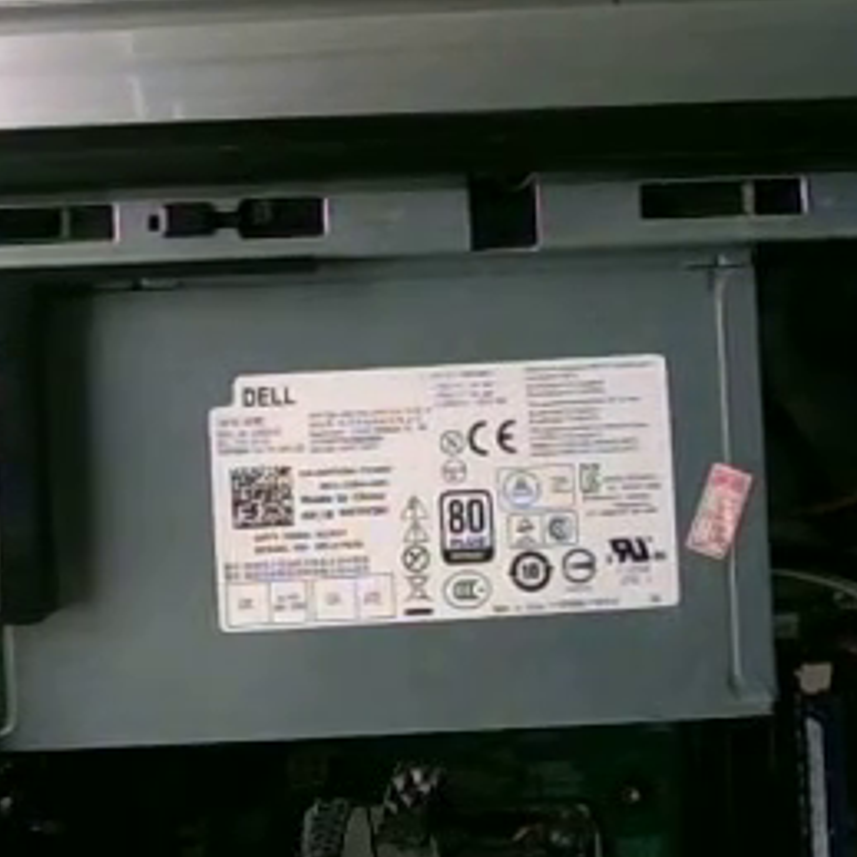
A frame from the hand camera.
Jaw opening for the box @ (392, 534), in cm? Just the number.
7.7
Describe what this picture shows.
It shows the inside of a computer, with a grey metal Dell power supply bearing a large white label, below a metal frame and above some dark, blurry parts.
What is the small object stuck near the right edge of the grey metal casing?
It is a small reddish-pink sticker with faint markings on it.
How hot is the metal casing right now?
I can't tell its temperature from a photo.
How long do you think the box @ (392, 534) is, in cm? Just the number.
12.4
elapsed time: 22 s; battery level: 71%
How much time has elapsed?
22 seconds
